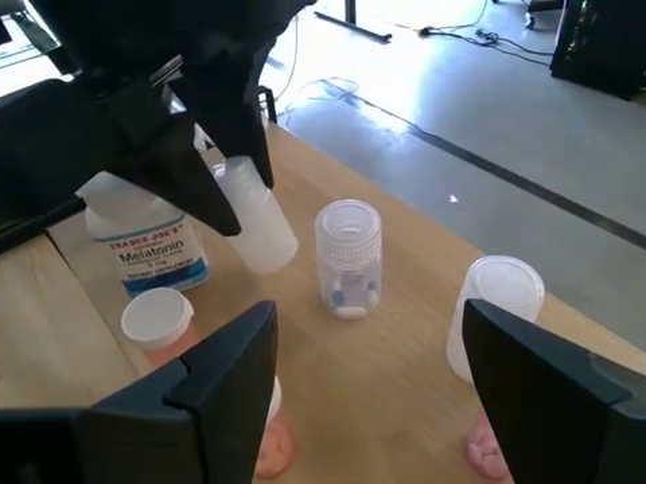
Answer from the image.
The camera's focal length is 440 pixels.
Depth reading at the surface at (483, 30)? roughly 112.9 in
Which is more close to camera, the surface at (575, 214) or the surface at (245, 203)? the surface at (245, 203)
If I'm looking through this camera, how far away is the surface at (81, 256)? roughly 11.5 in
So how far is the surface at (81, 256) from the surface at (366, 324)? roughly 7.7 in
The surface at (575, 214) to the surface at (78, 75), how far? roughly 72.4 in
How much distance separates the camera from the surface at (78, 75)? roughly 6.4 in
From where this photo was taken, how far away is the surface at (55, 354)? roughly 16.4 in
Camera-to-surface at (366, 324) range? roughly 9.5 in
